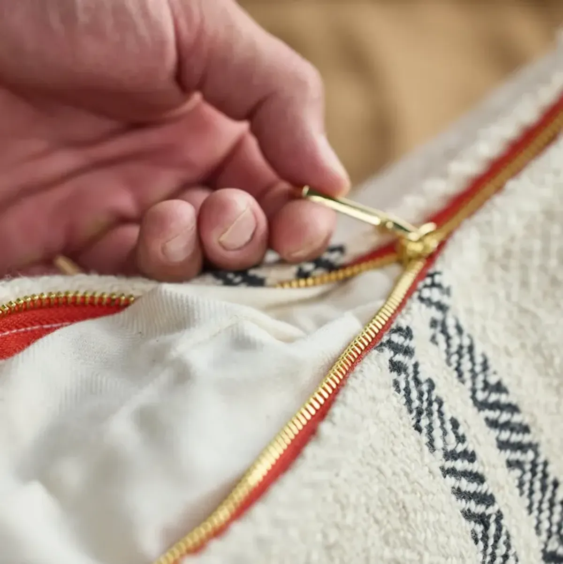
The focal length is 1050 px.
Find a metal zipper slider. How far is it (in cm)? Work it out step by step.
Location: (383, 222)
Edges: (303, 188), (435, 248)
Size in pixels = √((435 − 303)² + (248 − 188)²) = 145 px
Actual size ≈ 3.7 cm
Depth = focal length × actual size ÷ size in pixels = 1050 × 3.7 ÷ 145 = 26.8 cm
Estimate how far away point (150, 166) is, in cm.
30.3
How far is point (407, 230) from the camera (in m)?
0.266
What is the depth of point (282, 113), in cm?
28.2
